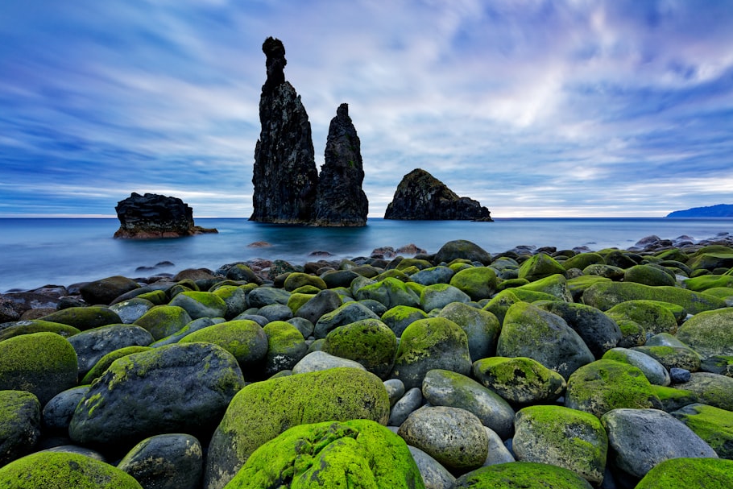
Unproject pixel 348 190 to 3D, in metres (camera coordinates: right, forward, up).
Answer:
(-3.53, 64.70, 10.57)

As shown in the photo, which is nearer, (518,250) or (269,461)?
(269,461)

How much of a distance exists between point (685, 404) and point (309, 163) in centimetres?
7018

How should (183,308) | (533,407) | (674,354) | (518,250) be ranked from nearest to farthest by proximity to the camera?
1. (533,407)
2. (674,354)
3. (183,308)
4. (518,250)

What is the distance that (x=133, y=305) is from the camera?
21.7 ft

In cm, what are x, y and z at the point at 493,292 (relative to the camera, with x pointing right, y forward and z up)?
(295, 757, -113)

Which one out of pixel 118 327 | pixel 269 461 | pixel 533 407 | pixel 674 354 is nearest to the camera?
pixel 269 461

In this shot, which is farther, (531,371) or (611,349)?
(611,349)

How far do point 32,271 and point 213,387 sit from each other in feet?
74.1

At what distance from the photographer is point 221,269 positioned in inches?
573

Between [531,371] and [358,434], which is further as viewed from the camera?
[531,371]

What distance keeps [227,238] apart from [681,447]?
4558 centimetres

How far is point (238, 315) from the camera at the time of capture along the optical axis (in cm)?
641

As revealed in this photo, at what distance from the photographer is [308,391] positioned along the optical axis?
2646mm

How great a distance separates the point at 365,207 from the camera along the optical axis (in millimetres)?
71573

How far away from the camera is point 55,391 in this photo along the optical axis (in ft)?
10.8

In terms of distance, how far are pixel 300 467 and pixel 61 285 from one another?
61.6 ft

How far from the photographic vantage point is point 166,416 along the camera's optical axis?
278 centimetres

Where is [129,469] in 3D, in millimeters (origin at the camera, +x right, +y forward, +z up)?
(-1656, 2280, -1571)

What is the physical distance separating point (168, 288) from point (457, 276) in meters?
7.32

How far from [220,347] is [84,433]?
1163 mm

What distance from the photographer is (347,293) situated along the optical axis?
763cm

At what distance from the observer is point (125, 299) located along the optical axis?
834 cm
